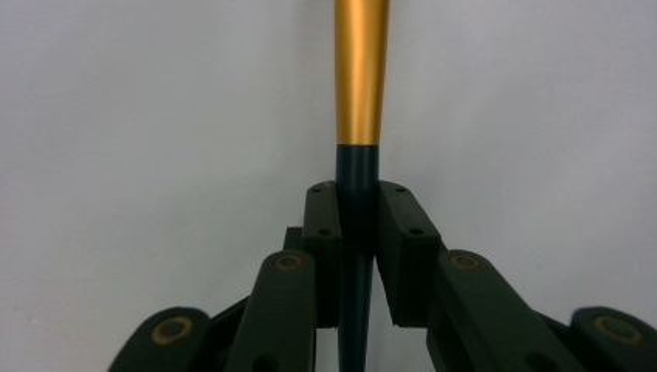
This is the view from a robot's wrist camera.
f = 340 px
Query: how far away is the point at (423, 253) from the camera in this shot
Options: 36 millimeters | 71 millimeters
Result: 71 millimeters
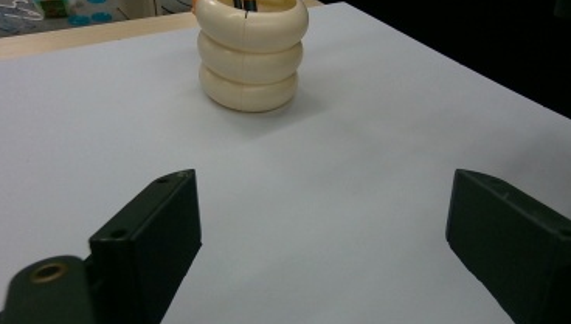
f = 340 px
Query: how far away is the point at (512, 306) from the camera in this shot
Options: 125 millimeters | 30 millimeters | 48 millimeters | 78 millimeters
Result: 78 millimeters
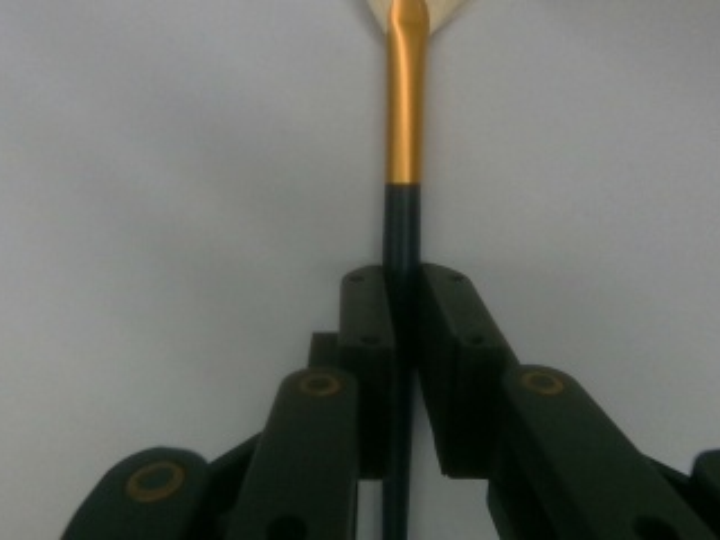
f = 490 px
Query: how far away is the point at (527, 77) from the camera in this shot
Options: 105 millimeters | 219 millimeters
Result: 105 millimeters
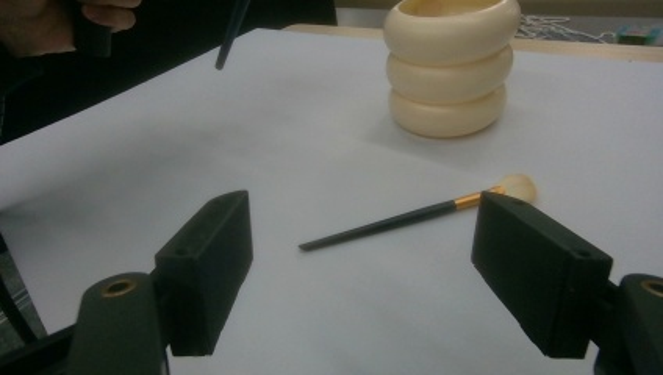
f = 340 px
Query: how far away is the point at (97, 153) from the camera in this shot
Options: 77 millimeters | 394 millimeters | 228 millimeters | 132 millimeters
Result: 394 millimeters
